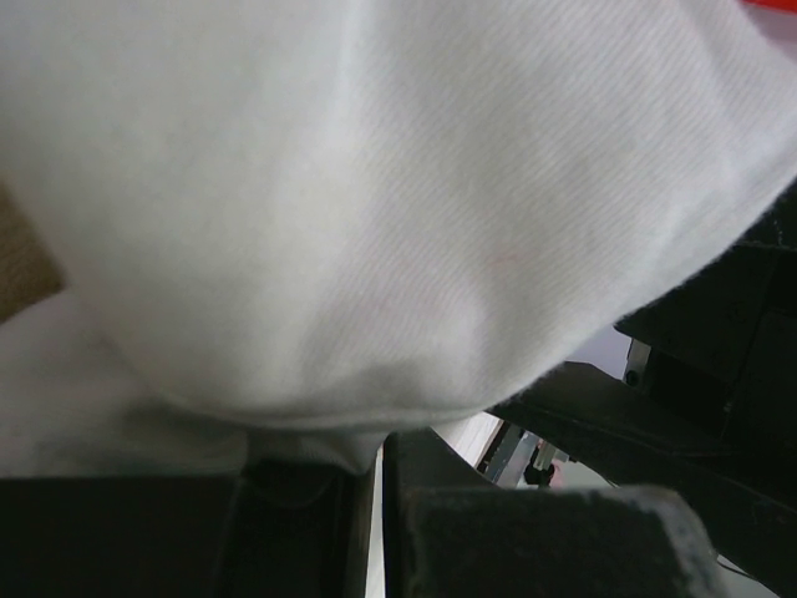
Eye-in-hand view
left or right of the jaws: the garment at 219,212
Answer:
Left.
